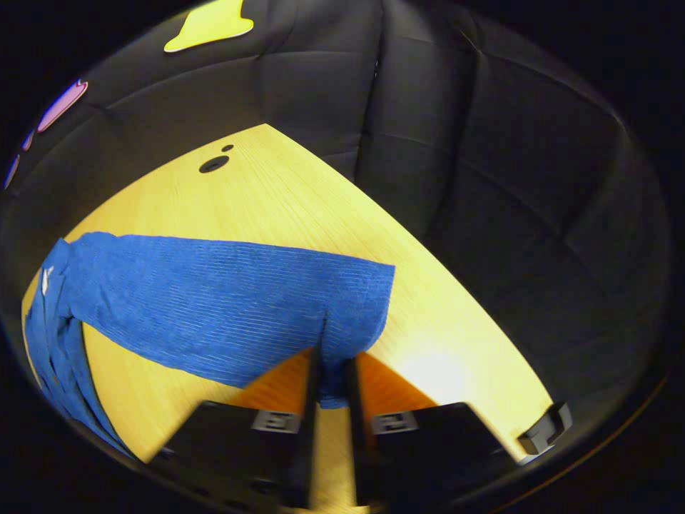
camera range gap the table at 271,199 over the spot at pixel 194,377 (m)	0.121
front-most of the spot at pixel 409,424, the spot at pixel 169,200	spot at pixel 409,424
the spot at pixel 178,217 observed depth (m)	0.234
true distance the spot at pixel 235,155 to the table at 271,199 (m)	0.182
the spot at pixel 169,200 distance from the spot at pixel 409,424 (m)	0.384
